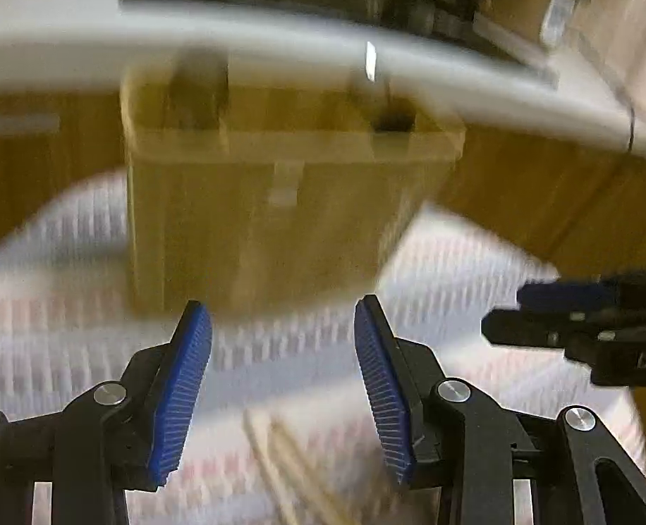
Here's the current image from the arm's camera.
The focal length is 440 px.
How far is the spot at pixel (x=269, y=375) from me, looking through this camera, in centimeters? I'd estimate 27.1 centimeters.
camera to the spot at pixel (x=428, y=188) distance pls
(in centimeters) Around 25.6 centimeters.
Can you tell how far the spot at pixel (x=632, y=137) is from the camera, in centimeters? That's 72.1 centimeters.
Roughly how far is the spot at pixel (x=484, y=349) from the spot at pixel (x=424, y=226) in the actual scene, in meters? About 0.137 meters apart.
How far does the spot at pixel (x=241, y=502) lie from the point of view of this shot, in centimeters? That's 21.3 centimeters.
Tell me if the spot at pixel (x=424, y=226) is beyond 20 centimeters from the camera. Yes.
